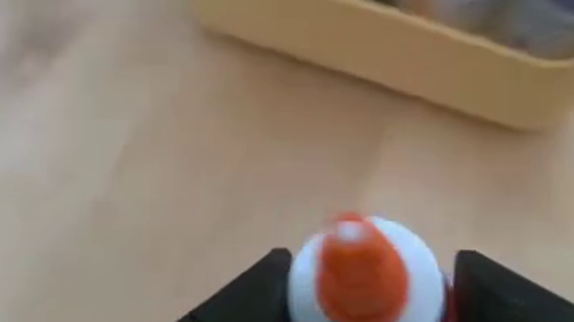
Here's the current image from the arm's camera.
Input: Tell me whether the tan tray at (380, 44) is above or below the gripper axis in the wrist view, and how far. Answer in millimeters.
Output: up: 42
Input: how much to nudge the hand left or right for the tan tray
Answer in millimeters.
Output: right: 10
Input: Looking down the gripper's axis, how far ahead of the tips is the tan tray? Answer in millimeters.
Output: 99
